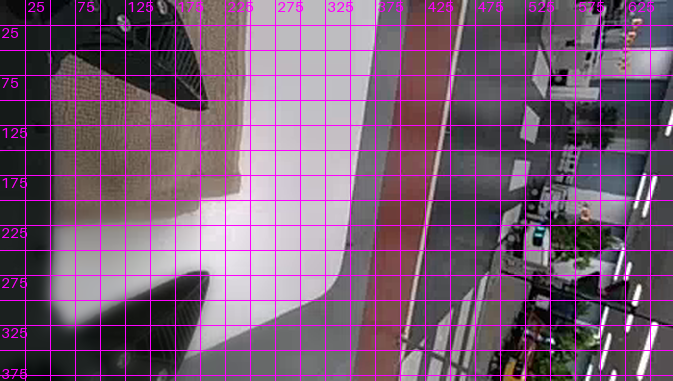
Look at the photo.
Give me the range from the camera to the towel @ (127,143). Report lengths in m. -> 0.19m
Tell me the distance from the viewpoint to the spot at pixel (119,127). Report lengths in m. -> 0.19m
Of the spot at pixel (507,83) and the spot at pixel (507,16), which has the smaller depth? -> the spot at pixel (507,16)
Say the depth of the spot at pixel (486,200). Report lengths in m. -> 4.81m
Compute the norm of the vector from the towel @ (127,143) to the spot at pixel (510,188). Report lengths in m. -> 6.82m
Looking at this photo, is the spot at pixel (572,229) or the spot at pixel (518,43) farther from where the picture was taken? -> the spot at pixel (572,229)
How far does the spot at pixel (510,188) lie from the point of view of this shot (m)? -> 6.23m
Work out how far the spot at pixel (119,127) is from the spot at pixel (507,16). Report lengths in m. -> 4.54m
